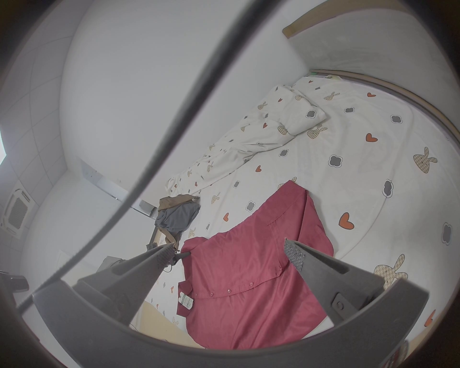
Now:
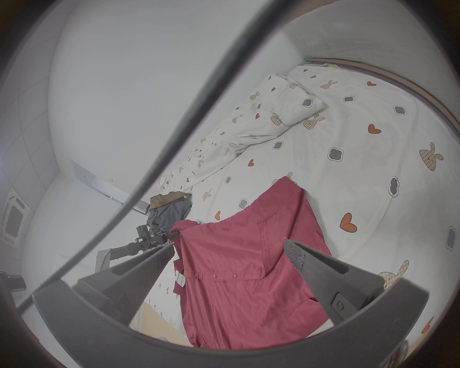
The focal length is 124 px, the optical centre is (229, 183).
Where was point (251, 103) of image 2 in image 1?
[259, 113]
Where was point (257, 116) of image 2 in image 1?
[265, 125]
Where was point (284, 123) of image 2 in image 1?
[290, 132]
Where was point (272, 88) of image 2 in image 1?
[279, 98]
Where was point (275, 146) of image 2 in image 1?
[281, 154]
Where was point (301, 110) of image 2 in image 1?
[305, 120]
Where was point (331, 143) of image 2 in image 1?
[331, 151]
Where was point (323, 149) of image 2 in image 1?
[324, 156]
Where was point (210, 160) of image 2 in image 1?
[219, 165]
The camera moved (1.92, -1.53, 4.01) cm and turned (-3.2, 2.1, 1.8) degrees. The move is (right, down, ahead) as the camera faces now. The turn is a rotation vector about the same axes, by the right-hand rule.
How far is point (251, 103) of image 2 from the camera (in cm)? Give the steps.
Same point in image 1: (259, 113)
Lens distortion: too large to triangulate
Depth: about 76.1 cm
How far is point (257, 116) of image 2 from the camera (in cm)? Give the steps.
Same point in image 1: (265, 125)
Lens distortion: too large to triangulate
Depth: about 60.0 cm
